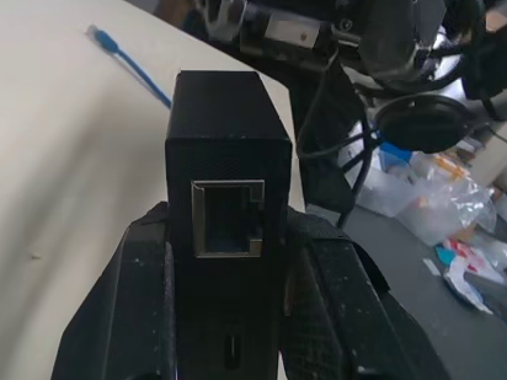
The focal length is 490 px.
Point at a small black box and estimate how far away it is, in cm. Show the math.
Location: (228, 150)
Opposite edges: (170, 239), (282, 239)
Size in the image = 282 - 170 = 112 px
Actual size: about 1.8 cm
Distance from the camera = focal length * actual size / size in the image = 490 * 1.8 / 112 = 7.9 cm
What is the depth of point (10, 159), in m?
0.27
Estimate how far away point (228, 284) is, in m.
0.08
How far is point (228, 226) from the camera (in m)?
0.08
